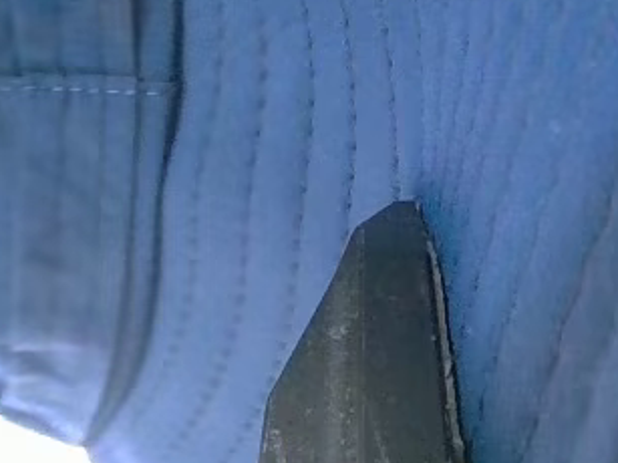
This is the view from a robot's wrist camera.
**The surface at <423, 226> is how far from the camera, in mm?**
84

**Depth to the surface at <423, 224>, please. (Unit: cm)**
8.5

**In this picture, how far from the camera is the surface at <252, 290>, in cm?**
13.3

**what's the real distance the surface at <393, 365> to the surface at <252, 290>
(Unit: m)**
0.067

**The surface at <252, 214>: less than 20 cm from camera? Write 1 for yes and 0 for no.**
1

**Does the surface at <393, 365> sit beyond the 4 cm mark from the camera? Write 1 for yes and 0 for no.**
1

